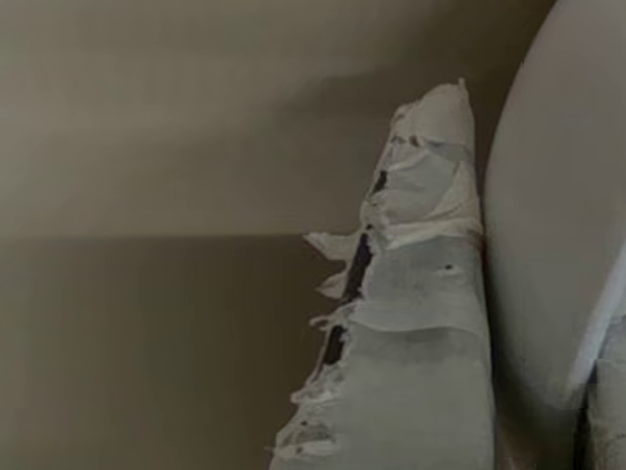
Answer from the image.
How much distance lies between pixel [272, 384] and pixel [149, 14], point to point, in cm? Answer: 6.8
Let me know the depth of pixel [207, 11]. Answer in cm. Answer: 14.6
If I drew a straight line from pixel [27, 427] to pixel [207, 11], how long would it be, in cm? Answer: 7.8
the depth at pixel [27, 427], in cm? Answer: 17.6
